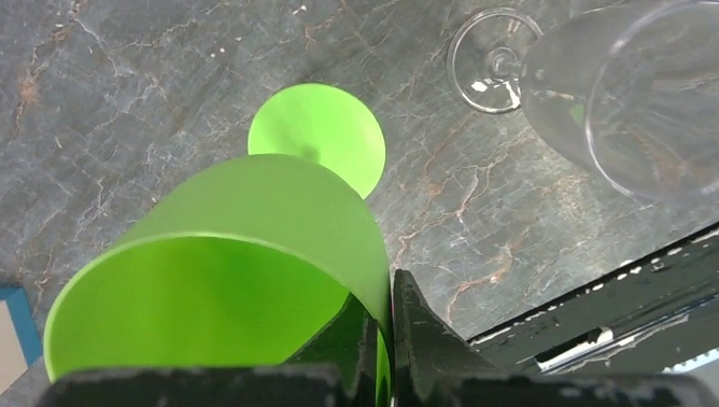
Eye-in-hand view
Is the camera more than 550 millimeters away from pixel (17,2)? No.
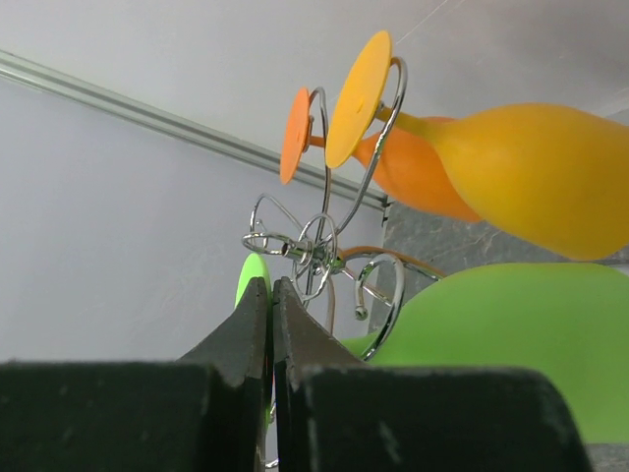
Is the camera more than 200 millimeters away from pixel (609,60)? Yes.
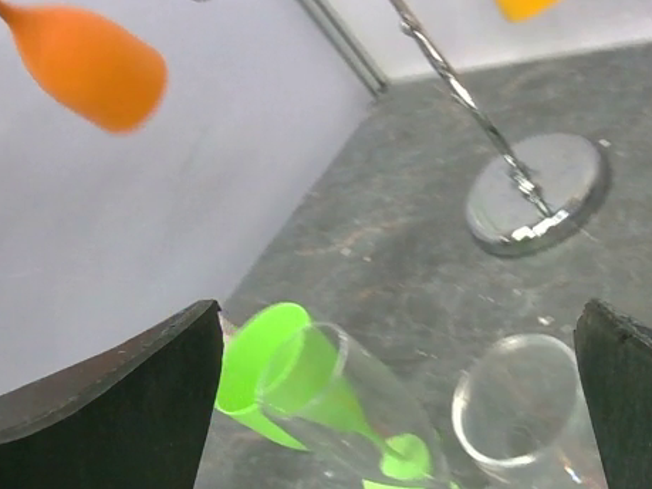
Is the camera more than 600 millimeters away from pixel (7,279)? Yes.
